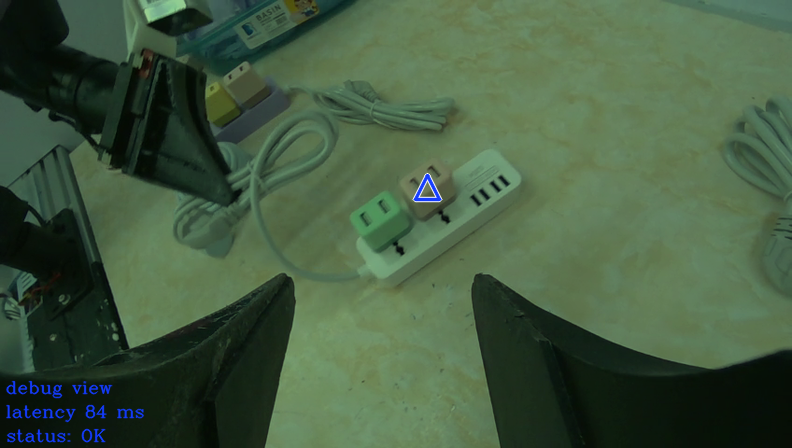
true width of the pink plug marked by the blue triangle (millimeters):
44
